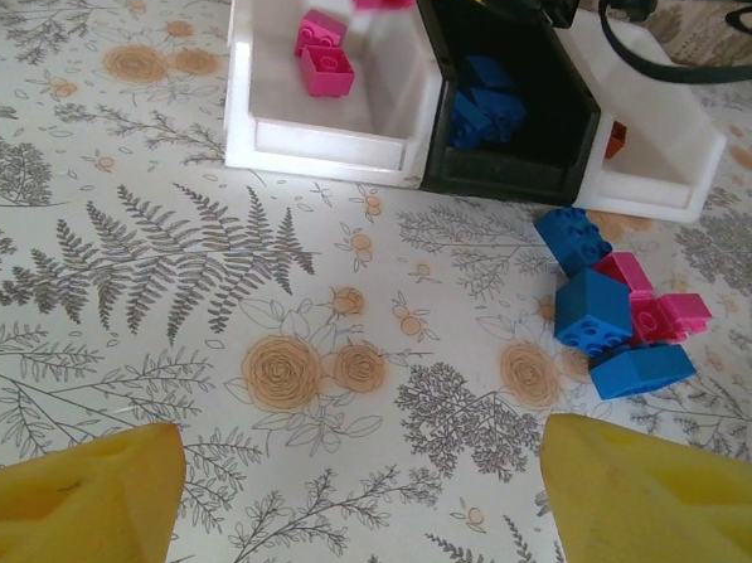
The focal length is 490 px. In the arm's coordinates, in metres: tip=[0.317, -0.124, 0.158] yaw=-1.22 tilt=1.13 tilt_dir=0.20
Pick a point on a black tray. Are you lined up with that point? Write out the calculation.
Black tray: pixel (500, 178)
Going straight down, the gripper lands at: (256, 545)
Gap right in the picture ≈ 0.130 m
Gap up in the picture ≈ 0.213 m
Picture right, in the arm's axes = (cos(yaw), sin(yaw)) = (cos(-1.22), sin(-1.22)) = (0.344, -0.939)
Picture up, in the arm's axes = (-sin(yaw), cos(yaw)) = (0.939, 0.344)
Move = gap right * picture right + gap up * picture up = 0.130 * (0.344, -0.939) + 0.213 * (0.939, 0.344) = (0.245, -0.049) m
Target = tip + move = (0.317, -0.124) + (0.245, -0.049) = (0.562, -0.173) m
Distance to move = sqrt(0.245^2 + (-0.049)^2) = 0.250 m
Lined up (within 0.02 m)? 0.250 >= 0.02, so no
